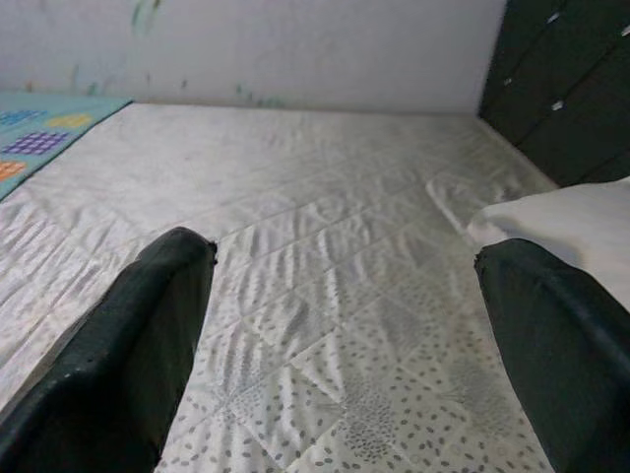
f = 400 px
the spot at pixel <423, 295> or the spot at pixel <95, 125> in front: the spot at pixel <423, 295>
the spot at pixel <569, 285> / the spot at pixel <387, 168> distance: 98.1cm
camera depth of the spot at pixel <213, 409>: 45.8cm
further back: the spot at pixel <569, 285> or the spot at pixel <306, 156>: the spot at pixel <306, 156>
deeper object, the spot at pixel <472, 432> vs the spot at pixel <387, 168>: the spot at pixel <387, 168>
